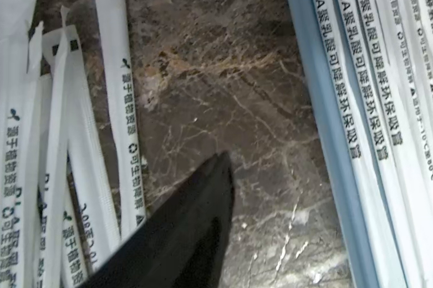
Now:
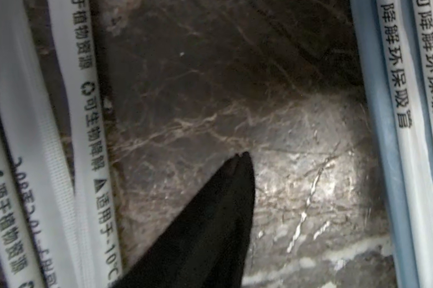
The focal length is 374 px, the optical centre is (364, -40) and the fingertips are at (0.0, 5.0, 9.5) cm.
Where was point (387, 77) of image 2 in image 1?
[341, 121]
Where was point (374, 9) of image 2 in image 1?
[328, 73]
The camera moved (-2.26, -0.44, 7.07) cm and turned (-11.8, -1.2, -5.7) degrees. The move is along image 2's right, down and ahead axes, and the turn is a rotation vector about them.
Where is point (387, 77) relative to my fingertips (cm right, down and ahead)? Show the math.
Same point in image 1: (341, 121)
Lens distortion: small
With the camera's turn undone = (341, 121) rotated by (11.8, 1.2, 5.7) degrees = (339, 34)
Parallax in x = 339 - 387 = -48 px
Pixels from centre = 339 - 364 = -25 px
Depth = (focal length * move right - pixels from centre * move ahead) / parallax = (374 * (-2.26) - (-25) * 7.07) / (-48) = (-845.24 - (-176.75)) / (-48) = -668.49 / (-48) = 13.9 cm
Right of the camera ≈ 0.9 cm
Down from the camera ≈ 4.1 cm
Offset = (right, down, depth) - fingertips = (0.9, 4.1, 13.9) - (0.0, 5.0, 9.5) = (0.9, -0.9, 4.4) cm
Between the fingers? no
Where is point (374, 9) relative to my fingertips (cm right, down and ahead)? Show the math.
Same point in image 1: (328, 73)
Lens distortion: small
With the camera's turn undone = (328, 73) rotated by (11.8, 1.2, 5.7) degrees = (330, -11)
Parallax in x = 330 - 374 = -44 px
Pixels from centre = 330 - 364 = -34 px
Depth = (focal length * move right - pixels from centre * move ahead) / parallax = (374 * (-2.26) - (-34) * 7.07) / (-44) = (-845.24 - (-240.38)) / (-44) = -604.86 / (-44) = 13.7 cm
Right of the camera = (x - centre x) * depth / focal length = (374 - 364) * 13.7 / 374 = 0.4 cm
Down from the camera = (y - centre y) * depth / focal length = (9 - (-40)) * 13.7 / 374 = 1.8 cm
Offset = (right, down, depth) - fingertips = (0.4, 1.8, 13.7) - (0.0, 5.0, 9.5) = (0.4, -3.2, 4.2) cm
Between the fingers? no
